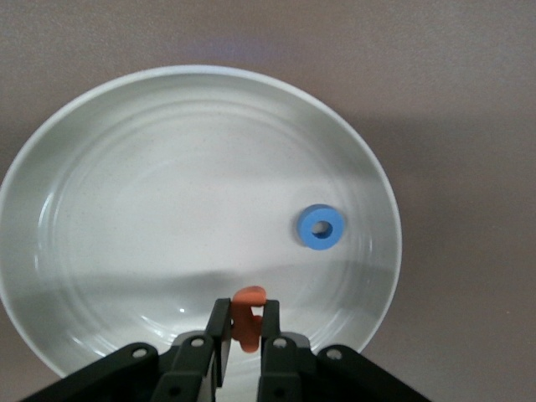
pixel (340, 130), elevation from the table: 25 mm.
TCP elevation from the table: 32 mm.
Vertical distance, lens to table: 168 mm.
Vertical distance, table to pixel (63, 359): 20 mm.
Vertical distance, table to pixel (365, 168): 22 mm.
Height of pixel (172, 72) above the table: 27 mm.
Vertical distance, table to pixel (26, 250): 18 mm.
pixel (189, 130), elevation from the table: 0 mm.
